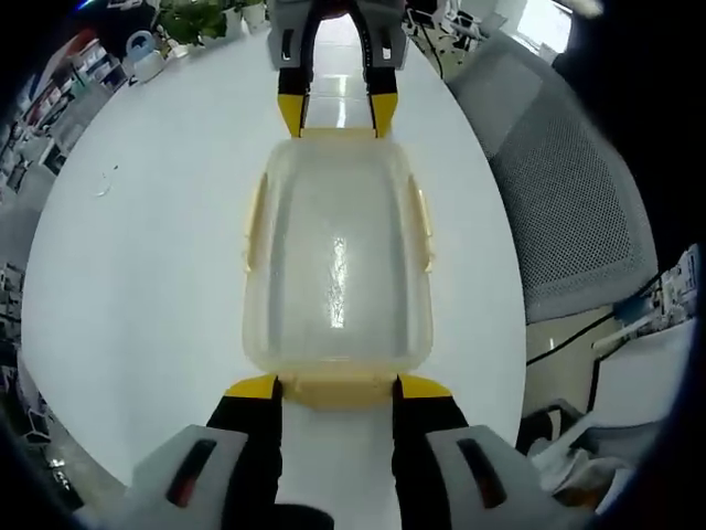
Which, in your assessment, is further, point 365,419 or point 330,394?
point 365,419

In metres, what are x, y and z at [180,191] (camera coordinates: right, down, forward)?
(-0.196, -0.089, 0.212)

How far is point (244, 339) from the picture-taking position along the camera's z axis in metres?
0.171

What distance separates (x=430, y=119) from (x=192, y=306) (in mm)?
361

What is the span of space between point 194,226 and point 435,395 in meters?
0.245

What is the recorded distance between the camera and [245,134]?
23.8 cm

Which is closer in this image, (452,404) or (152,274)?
(452,404)

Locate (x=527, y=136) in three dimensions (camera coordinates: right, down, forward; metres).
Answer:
(0.245, -0.178, 0.207)

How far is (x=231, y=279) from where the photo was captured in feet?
0.610

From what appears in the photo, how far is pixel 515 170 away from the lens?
0.766ft

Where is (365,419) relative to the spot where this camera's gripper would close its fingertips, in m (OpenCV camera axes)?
(0.017, 0.070, 0.034)

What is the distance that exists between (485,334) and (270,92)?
420 millimetres

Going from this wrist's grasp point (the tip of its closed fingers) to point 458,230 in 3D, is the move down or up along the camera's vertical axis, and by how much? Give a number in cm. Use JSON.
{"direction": "up", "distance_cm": 8.7}

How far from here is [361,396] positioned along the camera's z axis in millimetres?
110

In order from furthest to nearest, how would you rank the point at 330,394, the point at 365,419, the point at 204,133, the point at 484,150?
the point at 484,150 → the point at 204,133 → the point at 365,419 → the point at 330,394

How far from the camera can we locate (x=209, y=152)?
229 millimetres

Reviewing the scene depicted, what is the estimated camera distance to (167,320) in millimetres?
171

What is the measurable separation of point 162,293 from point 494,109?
0.506 metres

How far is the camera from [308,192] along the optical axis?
0.179m

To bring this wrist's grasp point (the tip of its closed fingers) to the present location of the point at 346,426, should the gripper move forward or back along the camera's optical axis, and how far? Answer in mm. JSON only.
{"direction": "forward", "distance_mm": 31}

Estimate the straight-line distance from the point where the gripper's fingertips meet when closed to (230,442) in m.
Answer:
0.081

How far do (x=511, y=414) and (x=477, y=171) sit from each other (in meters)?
0.277

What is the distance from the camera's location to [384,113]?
151 millimetres

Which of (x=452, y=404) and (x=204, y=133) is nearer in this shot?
(x=452, y=404)

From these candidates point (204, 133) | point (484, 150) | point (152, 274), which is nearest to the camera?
point (152, 274)

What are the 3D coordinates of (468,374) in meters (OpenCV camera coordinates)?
(0.106, 0.094, 0.170)

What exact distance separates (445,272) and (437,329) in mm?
51
